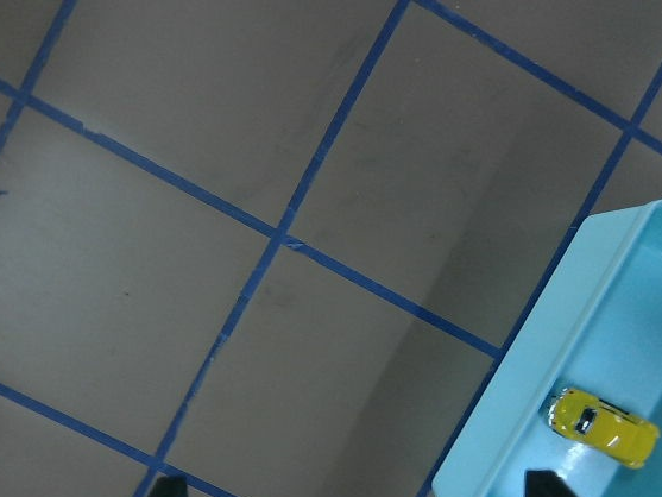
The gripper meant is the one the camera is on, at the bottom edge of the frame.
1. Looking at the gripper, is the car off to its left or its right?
right
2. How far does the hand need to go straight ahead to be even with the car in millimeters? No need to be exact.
331
